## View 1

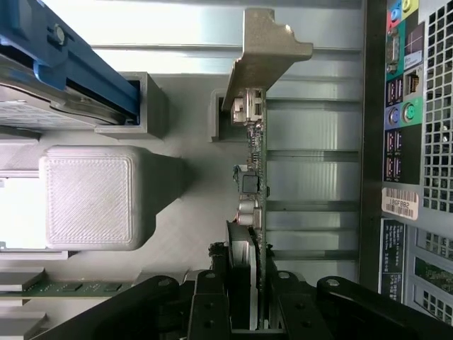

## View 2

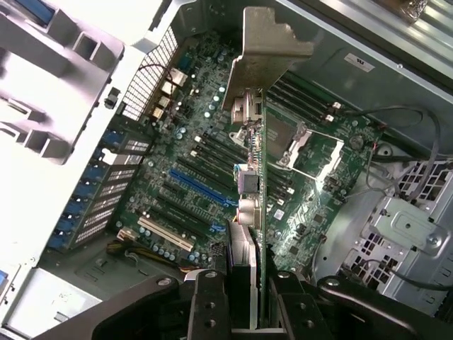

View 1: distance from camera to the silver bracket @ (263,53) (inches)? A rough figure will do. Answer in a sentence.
Its depth is about 4 inches.
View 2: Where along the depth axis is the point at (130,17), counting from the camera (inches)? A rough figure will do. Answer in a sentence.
It's about 16 inches away.
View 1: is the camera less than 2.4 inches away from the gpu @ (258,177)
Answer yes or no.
no
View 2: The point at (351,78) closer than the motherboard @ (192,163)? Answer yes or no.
yes
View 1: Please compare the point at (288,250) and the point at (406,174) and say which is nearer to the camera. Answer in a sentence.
The point at (406,174) is nearer.
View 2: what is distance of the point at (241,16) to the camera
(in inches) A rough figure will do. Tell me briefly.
Maybe 13 inches.
